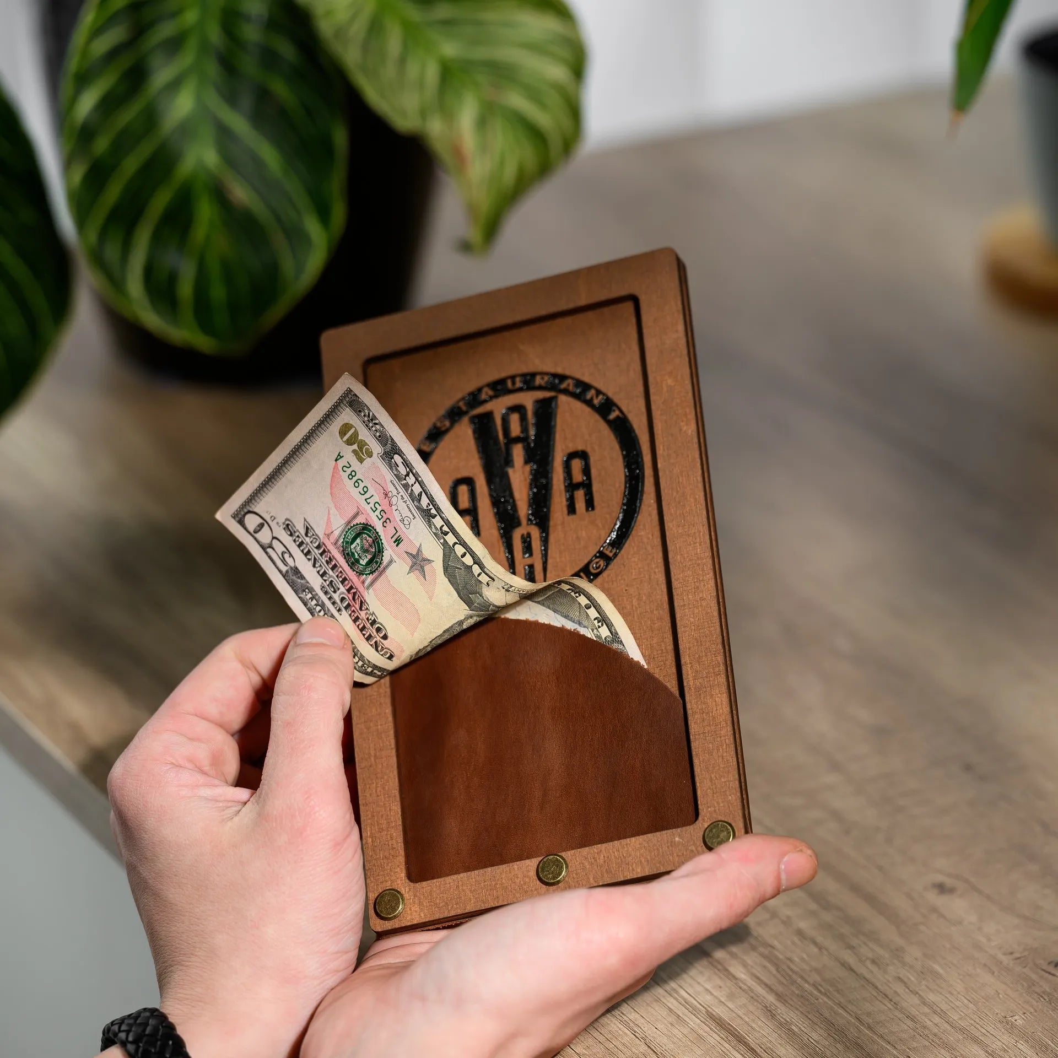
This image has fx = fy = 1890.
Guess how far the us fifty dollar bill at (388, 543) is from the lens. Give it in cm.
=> 65.2 cm
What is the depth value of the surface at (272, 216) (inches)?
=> 29.0 in
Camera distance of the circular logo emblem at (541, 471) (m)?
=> 0.657 m
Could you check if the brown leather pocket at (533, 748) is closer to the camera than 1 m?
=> yes
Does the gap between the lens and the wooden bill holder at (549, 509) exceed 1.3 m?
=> no
